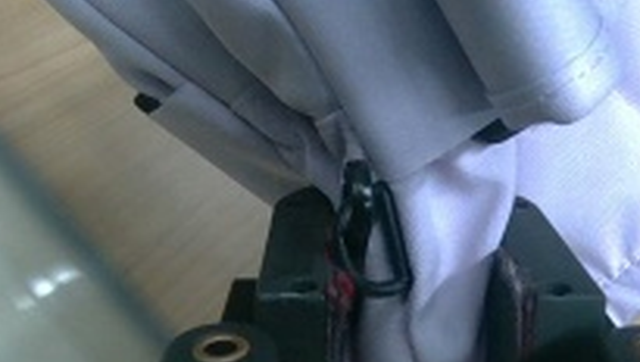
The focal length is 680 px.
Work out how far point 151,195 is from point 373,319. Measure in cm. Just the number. 19.6
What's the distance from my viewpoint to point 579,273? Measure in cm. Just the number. 7.8
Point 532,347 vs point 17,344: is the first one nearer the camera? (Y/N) Y
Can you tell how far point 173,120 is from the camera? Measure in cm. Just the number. 10.7
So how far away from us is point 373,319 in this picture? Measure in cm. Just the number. 8.7
